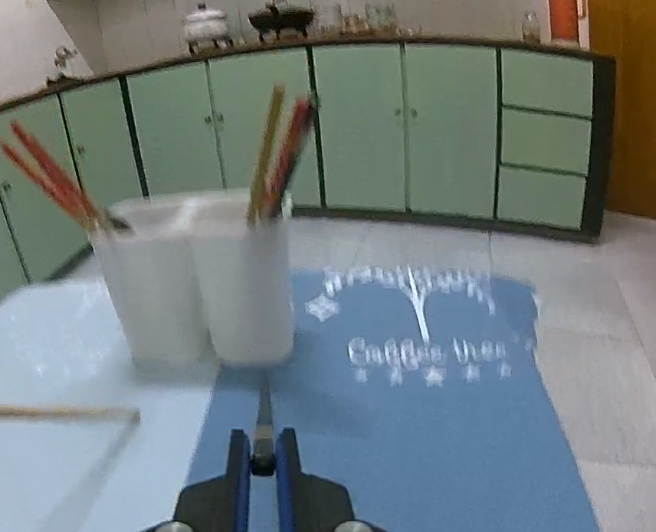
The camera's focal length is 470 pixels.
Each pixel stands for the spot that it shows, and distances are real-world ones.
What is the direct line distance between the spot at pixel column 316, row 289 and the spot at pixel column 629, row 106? approx 225 centimetres
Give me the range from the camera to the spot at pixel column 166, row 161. 215 centimetres or so.
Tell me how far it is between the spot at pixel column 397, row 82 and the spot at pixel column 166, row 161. Approximately 115 centimetres.
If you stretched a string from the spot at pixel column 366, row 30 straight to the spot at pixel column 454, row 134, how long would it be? It comes to 56 centimetres.
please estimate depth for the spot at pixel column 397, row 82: I'd estimate 171 centimetres.
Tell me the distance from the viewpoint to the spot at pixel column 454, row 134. The spot at pixel column 454, row 134 sits about 174 centimetres away.
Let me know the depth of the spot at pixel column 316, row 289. It's roughly 46 centimetres from the lens.
